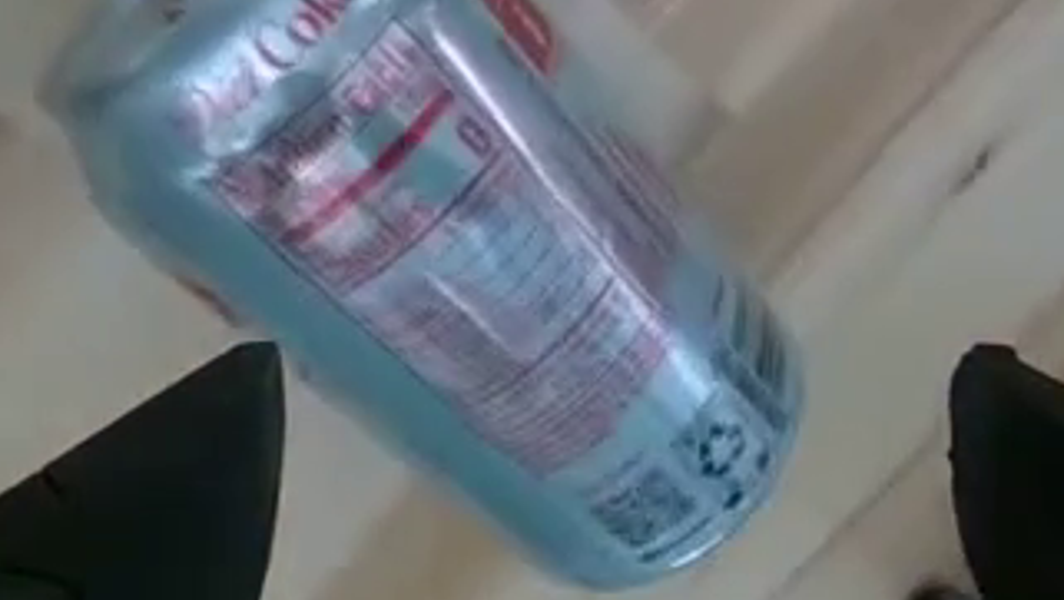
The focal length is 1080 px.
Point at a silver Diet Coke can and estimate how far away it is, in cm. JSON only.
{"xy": [359, 154], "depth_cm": 13.7}
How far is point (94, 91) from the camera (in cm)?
13.2
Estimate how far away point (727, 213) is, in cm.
23.5
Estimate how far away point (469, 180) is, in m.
0.14
